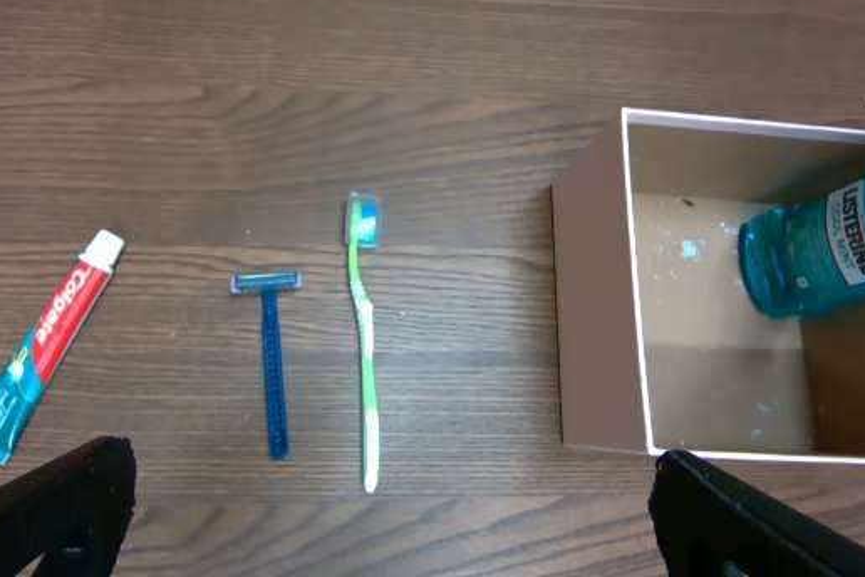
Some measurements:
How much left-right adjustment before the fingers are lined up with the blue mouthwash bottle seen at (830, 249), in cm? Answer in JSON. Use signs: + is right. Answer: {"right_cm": 26.6}
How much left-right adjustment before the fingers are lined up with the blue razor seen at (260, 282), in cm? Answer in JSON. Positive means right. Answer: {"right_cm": -8.1}
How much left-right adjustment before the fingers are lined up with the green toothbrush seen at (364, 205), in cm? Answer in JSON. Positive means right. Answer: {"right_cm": -1.8}
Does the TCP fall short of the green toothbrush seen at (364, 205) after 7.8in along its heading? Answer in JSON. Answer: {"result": true}
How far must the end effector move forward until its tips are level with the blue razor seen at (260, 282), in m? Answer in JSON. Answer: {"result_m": 0.234}
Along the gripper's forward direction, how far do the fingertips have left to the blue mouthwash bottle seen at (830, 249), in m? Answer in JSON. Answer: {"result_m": 0.230}
